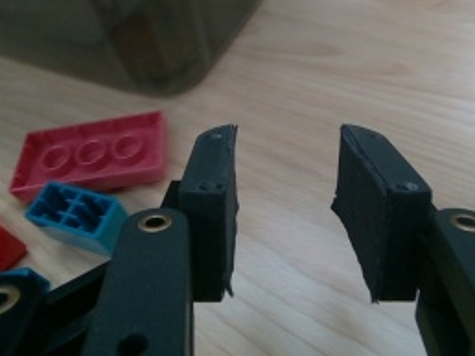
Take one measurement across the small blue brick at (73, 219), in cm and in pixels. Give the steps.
True span ≈ 2.0 cm
Edges: (66, 240), (85, 190)
Apparent span = √((85 - 66)² + (240 - 190)²) = 53 px
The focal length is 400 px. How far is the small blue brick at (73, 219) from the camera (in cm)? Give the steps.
Distance from the camera = focal length × true span / apparent span = 400 × 2.0 / 53 = 15.1 cm
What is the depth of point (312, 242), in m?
0.147
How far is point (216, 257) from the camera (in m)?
0.073
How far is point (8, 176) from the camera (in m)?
0.186
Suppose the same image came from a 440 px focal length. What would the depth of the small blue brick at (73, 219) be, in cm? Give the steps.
Distance from the camera = focal length × true span / apparent span = 440 × 2.0 / 53 = 16.6 cm
